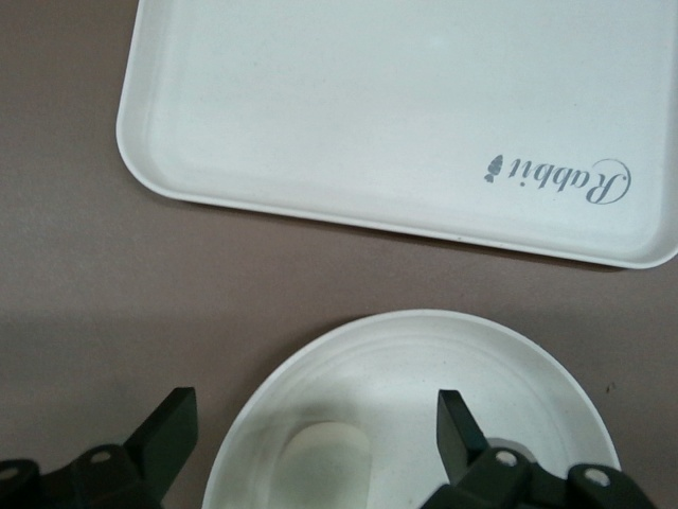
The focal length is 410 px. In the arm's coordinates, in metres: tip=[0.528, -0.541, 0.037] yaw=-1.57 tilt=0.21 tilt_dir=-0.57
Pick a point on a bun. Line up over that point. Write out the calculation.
Bun: at (323, 466)
Where the gripper would land: (313, 397)
Gap right in the picture ≈ 0.004 m
Gap up in the picture ≈ -0.027 m
Picture right, in the arm's axes = (cos(yaw), sin(yaw)) = (cos(-1.57), sin(-1.57)) = (0.001, -1.000)
Picture up, in the arm's axes = (-sin(yaw), cos(yaw)) = (1.000, 0.001)
Move = gap right × picture right + gap up × picture up = 0.004 × (0.001, -1.000) + (-0.027) × (1.000, 0.001) = (-0.027, -0.004) m
Goal = tip + move = (0.528, -0.541) + (-0.027, -0.004) = (0.501, -0.545) m
Distance to move = √((-0.027)² + (-0.004)²) = 0.027 m
Lined up to begin with (within 0.02 m)? 0.027 ≥ 0.02, so no
